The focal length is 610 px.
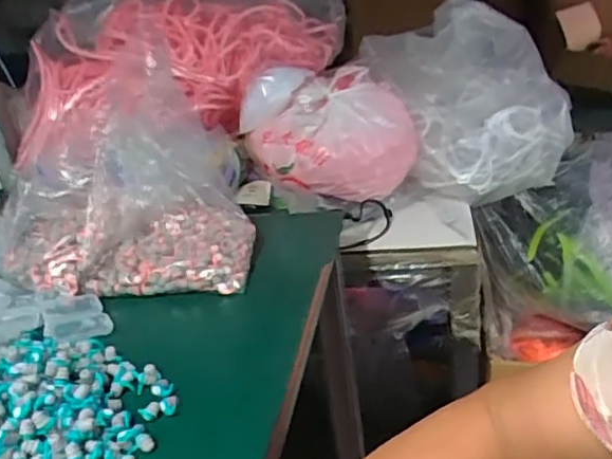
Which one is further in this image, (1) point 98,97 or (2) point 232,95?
(2) point 232,95

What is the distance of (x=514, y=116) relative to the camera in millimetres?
922

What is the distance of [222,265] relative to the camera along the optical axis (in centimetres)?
66.6

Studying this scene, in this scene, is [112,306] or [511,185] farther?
[511,185]

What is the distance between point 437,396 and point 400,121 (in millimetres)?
662

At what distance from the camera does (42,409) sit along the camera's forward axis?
0.470 meters

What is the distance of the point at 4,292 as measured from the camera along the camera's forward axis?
673 millimetres

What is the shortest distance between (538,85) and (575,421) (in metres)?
0.812

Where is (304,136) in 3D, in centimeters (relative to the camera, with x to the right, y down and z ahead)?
(-0.1, -13.1, 87.1)

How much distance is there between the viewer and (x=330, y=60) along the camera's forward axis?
1.115 m

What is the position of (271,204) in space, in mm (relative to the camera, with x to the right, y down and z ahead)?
(-52, -37, 921)

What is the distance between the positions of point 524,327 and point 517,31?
1.579 ft

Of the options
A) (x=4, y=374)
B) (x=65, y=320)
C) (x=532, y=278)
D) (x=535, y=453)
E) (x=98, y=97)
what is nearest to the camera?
(x=535, y=453)

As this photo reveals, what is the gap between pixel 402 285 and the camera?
888 mm

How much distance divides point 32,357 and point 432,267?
21.50 inches

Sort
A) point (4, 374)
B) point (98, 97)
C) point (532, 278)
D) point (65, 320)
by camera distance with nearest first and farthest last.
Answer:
point (4, 374) < point (65, 320) < point (98, 97) < point (532, 278)

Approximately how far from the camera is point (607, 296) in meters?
0.864

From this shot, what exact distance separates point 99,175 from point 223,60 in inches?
12.42

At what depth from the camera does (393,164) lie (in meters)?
0.911

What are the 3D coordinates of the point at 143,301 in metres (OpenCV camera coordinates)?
(-0.179, 0.080, 0.684)

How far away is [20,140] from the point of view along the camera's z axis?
34.13 inches

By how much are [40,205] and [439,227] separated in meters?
0.536

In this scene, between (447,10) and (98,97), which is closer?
(98,97)
